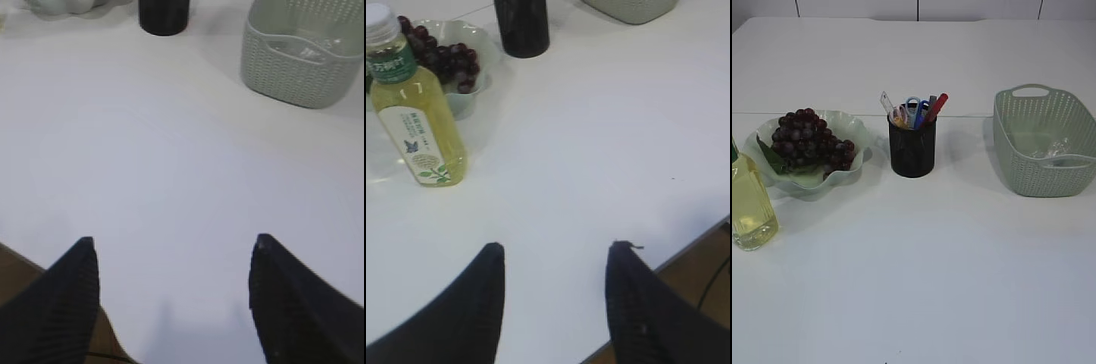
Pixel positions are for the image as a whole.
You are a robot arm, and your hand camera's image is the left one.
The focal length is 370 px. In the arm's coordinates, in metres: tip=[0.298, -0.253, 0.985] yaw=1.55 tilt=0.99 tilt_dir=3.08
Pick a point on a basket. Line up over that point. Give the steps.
Basket: at (311, 72)
Going straight down, the gripper lands at: (151, 343)
Gap right in the picture ≈ 0.179 m
Gap up in the picture ≈ 0.283 m
Picture right, in the arm's axes = (cos(yaw), sin(yaw)) = (cos(1.55), sin(1.55)) = (0.021, 1.000)
Picture up, in the arm's axes = (-sin(yaw), cos(yaw)) = (-1.000, 0.021)
Move = gap right * picture right + gap up * picture up = 0.179 * (0.021, 1.000) + 0.283 * (-1.000, 0.021) = (-0.279, 0.185) m
New position = tip + move = (0.298, -0.253) + (-0.279, 0.185) = (0.019, -0.068) m
Length of the move = sqrt((-0.279)^2 + 0.185^2) = 0.335 m
Lined up before the move (within 0.02 m)? 0.335 >= 0.02, so no
